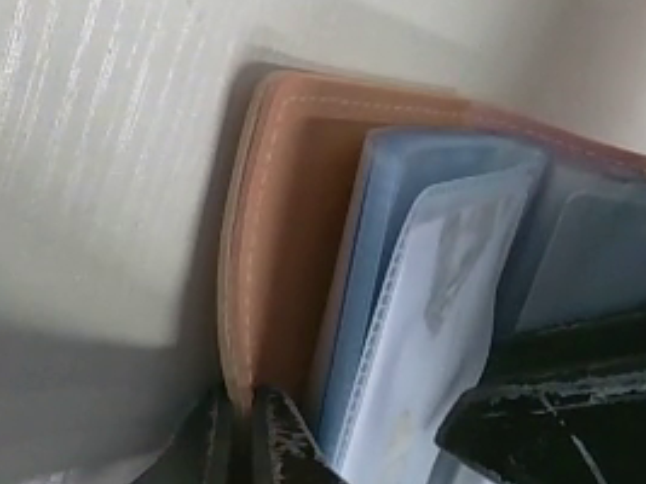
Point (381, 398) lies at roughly 6.2in from the camera.
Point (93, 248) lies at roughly 4.7in from the camera.
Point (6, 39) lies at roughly 3.9in from the camera.
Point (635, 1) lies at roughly 8.7in from the camera.
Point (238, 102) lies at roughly 5.2in from the camera.
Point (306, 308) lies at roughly 5.9in from the camera.
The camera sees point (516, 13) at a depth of 7.1in.
